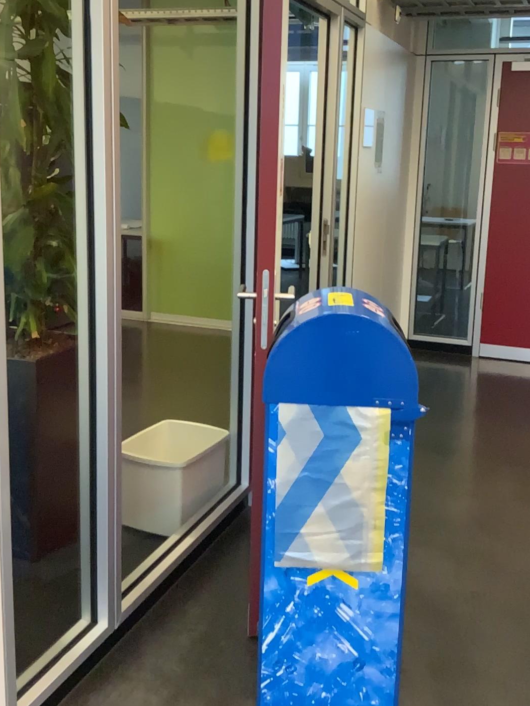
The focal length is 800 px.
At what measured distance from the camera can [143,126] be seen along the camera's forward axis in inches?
112

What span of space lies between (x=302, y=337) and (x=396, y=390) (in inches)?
10.0

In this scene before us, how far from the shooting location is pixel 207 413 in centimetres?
323

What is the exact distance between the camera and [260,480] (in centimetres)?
206

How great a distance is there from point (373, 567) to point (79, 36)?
69.9 inches

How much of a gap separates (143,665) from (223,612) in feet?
1.10

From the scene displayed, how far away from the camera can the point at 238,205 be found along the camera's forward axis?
305 centimetres

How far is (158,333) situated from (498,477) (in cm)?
175

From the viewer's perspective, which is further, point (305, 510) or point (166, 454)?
point (166, 454)

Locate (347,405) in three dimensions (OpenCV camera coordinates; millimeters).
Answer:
(198, 125, 1939)

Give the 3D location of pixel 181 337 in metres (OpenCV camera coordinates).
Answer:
(-0.31, -0.06, 3.04)

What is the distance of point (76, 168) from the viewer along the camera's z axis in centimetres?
254

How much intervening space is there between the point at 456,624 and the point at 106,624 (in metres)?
1.08

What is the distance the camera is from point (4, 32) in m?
2.67

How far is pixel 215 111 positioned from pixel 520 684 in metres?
2.12

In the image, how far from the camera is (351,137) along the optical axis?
4.38 metres

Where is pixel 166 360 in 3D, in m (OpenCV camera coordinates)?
(-0.37, 0.03, 3.03)

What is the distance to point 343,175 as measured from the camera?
443 centimetres

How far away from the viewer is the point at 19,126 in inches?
110
